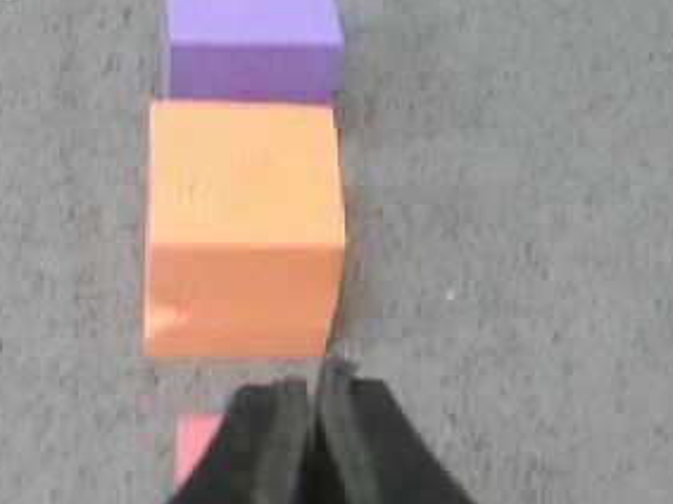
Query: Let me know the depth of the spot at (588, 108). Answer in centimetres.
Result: Close to 48.7 cm.
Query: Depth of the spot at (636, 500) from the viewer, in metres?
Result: Approximately 0.375 m.
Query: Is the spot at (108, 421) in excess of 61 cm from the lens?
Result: no
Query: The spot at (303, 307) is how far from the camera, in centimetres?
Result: It's about 36.6 cm away.
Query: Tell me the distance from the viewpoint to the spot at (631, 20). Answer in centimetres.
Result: I'd say 52.7 cm.
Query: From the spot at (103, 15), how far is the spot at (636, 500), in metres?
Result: About 0.284 m.
